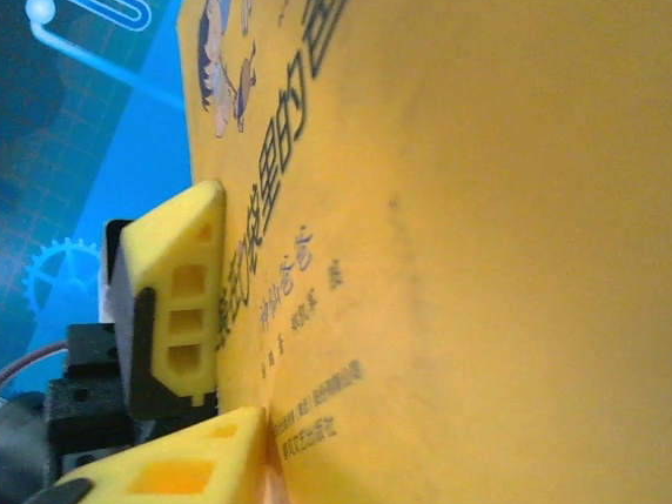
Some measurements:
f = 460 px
1. how far is it the yellow cover at x=475, y=268 to the point at x=232, y=86
A rough figure will do.
0.10 metres
2. Please determine how far apart the point at x=169, y=64 and the point at x=276, y=280 are. A rough figure will do.
0.62 metres
3. Tell me if the yellow cover at x=475, y=268 is nearer to the camera than 0.02 metres.
No
4. Which is nearer to us in this shot, the point at x=276, y=280 or the point at x=46, y=53?
The point at x=276, y=280
5. the depth at the point at x=232, y=86? A rough figure will do.
0.12 metres
